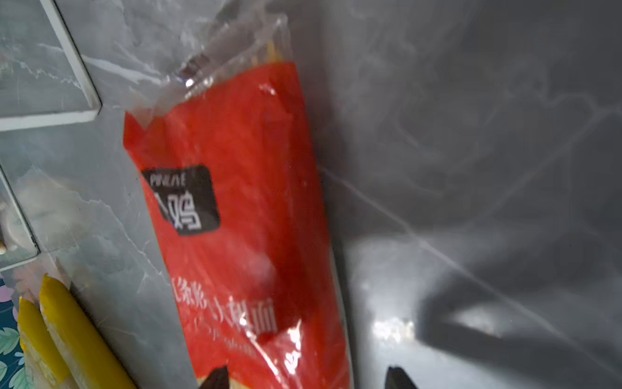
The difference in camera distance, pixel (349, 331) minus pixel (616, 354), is 4.5 centimetres.
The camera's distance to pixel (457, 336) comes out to 9.6 centimetres.
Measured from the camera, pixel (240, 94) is 8.8 centimetres away.
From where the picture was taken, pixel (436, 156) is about 8.7 centimetres away.
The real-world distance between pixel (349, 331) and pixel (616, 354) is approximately 7.4 centimetres.
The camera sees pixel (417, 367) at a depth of 10.7 centimetres.
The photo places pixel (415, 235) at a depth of 9.6 centimetres.
